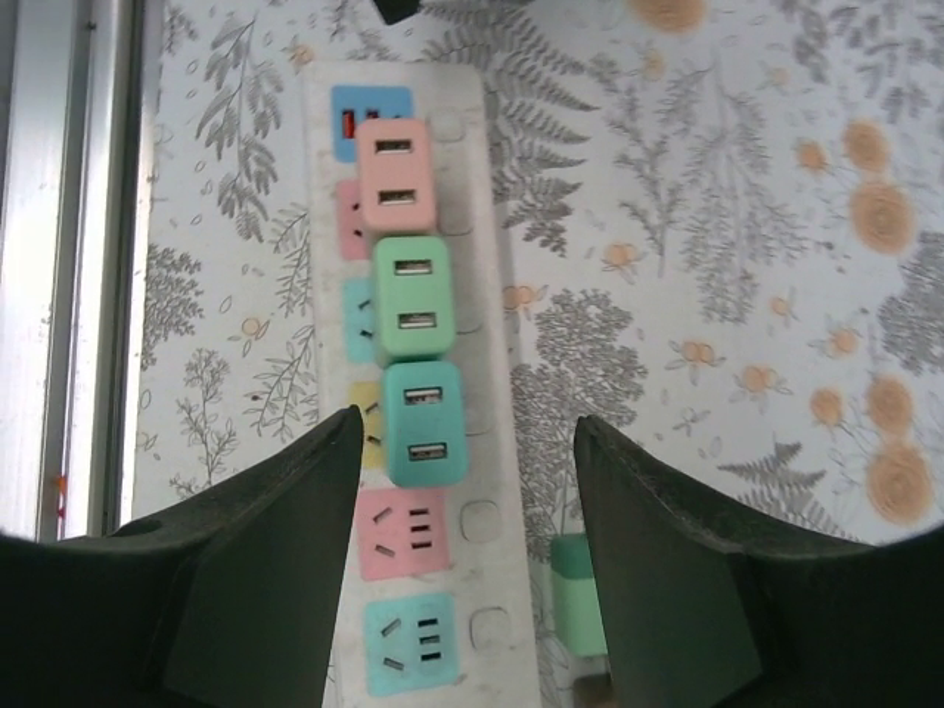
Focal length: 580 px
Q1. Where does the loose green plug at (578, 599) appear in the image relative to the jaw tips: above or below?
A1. below

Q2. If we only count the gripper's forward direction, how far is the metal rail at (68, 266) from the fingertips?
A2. 10.2 cm

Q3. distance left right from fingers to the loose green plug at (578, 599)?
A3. 4.4 cm to the right

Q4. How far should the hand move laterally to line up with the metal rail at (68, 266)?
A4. 17.1 cm to the left

